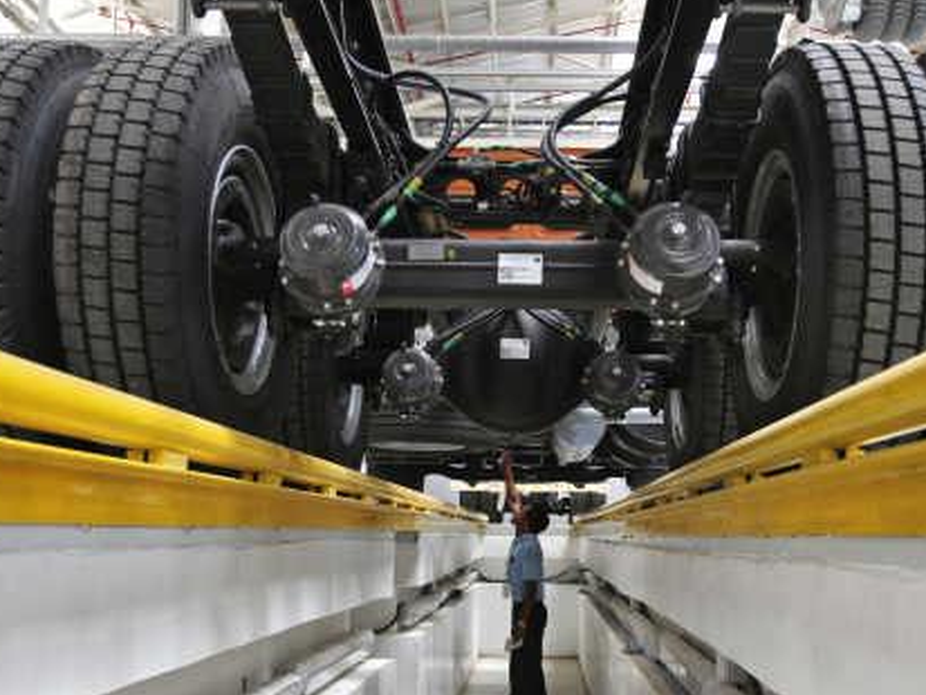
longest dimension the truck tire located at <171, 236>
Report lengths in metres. 1.11 metres.
